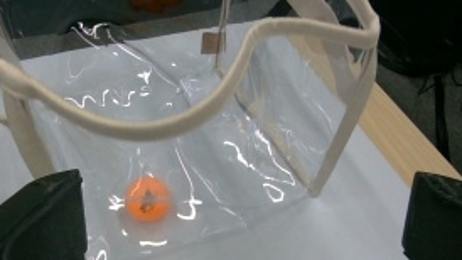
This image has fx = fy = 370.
Starting from the centre of the picture, which direction leads away from the orange ball, left or right?
[A] left
[B] right
[B] right
Splitting the photo down the middle, which half would be safe to throw away if the orange ball is needed, left or right?
[A] left
[B] right
[B] right
